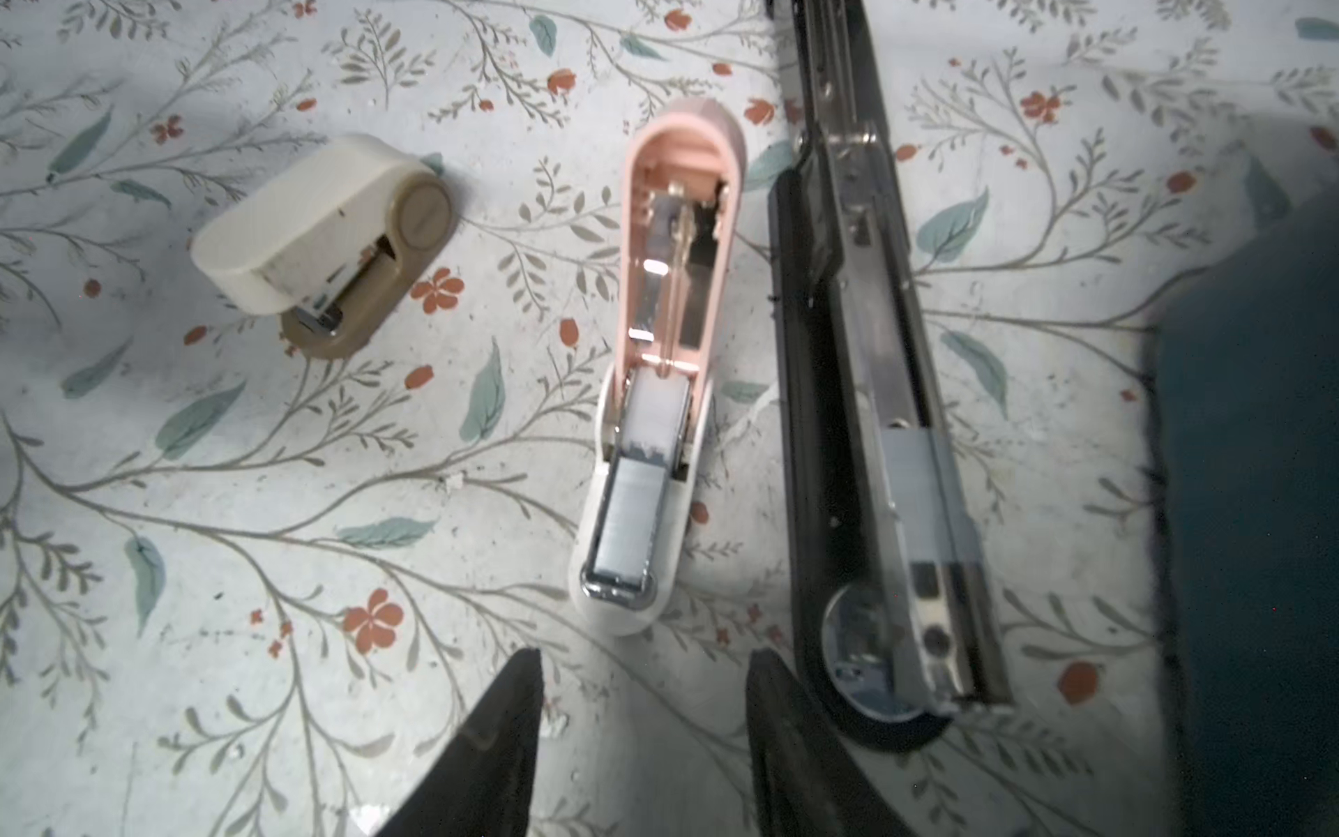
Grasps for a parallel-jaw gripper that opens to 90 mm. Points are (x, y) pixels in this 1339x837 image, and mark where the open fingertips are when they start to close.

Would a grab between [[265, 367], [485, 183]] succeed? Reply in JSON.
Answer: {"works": true}

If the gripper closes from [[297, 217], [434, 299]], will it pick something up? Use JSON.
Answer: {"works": true}

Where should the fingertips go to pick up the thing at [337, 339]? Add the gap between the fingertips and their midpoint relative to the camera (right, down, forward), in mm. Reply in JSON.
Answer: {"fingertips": [[248, 368], [437, 150]], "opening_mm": 89, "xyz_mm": [-96, -47, 152]}

